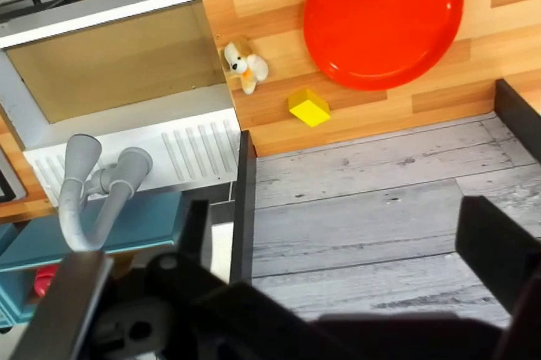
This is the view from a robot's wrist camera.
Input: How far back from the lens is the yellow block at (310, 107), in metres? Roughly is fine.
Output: 0.57 m
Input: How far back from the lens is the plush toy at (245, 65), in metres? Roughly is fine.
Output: 0.54 m
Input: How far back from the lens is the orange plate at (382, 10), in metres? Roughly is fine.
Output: 0.53 m
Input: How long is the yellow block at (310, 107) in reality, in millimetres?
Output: 56 mm
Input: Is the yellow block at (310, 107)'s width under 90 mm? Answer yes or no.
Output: Yes
